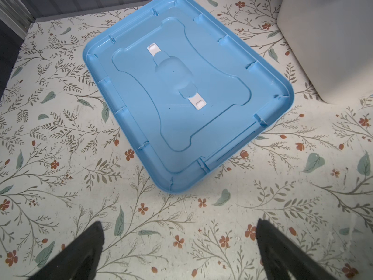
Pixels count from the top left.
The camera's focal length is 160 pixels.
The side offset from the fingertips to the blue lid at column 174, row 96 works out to 0.6 cm to the left.
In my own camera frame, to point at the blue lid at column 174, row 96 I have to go up.
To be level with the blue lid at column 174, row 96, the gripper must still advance 20.6 cm.
